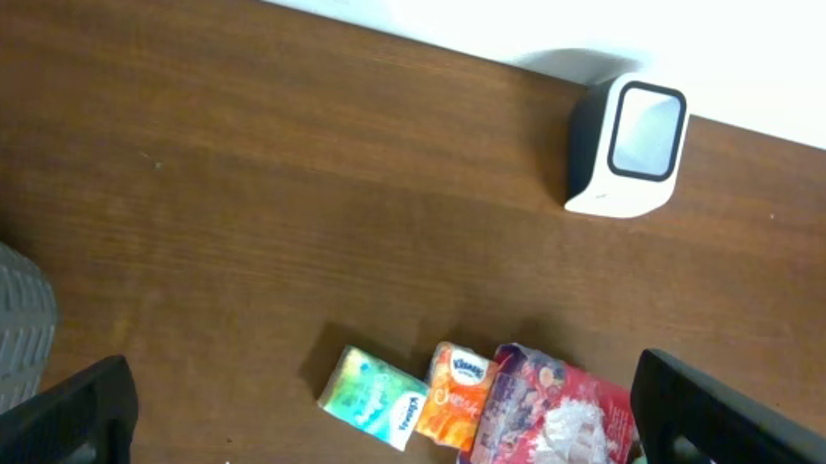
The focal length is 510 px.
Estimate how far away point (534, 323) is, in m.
0.48
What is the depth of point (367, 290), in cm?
44.1
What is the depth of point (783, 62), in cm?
46.8
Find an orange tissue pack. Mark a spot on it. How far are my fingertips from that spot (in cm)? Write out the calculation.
Where the fingertips would meet: at (383, 381), depth ≈ 9.5 cm
Orange tissue pack: at (460, 374), depth ≈ 42.2 cm
Ahead = object depth - fingertip depth = 42.2 - 9.5 = 32.7 cm
Right of the fingertips ≈ 6.1 cm
Down from the fingertips ≈ 11.1 cm
Distance = √(ahead² + right² + down²) = √(32.7² + 6.1² + 11.1²) = 35.1 cm
